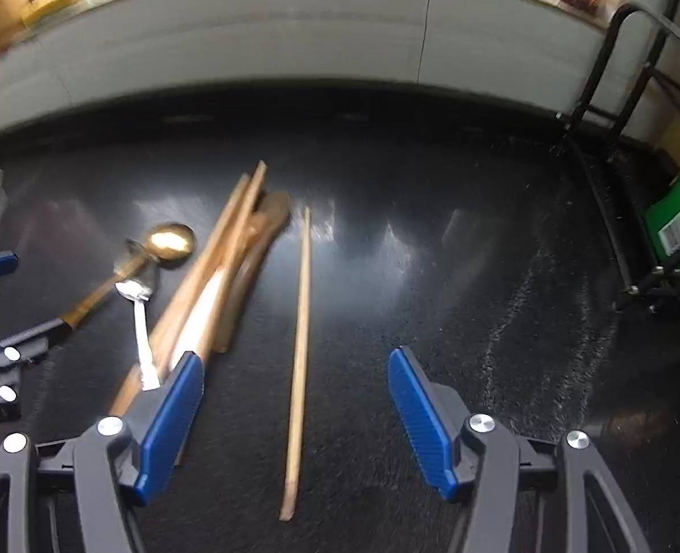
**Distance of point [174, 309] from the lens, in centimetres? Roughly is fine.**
Approximately 24 cm.

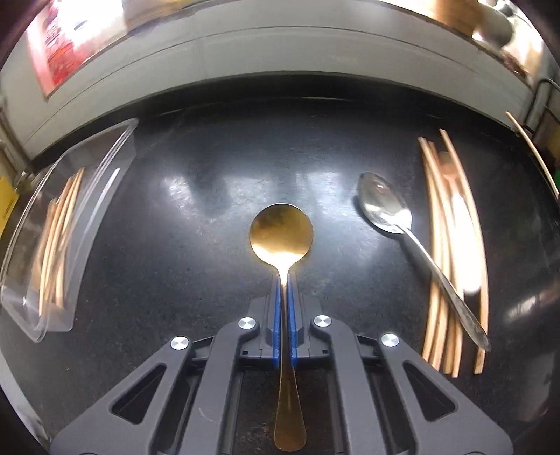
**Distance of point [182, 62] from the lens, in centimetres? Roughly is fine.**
Approximately 23 cm.

